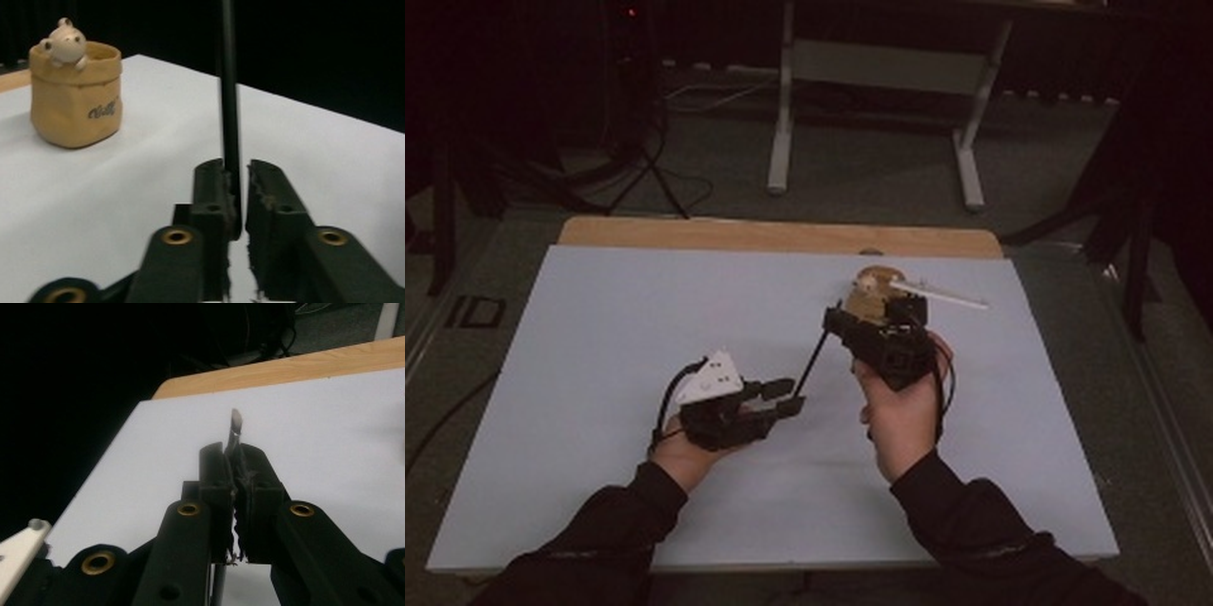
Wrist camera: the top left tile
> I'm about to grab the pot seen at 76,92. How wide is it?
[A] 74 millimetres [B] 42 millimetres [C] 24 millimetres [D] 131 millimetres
[A]
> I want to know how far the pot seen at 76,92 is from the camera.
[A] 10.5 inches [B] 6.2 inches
[A]
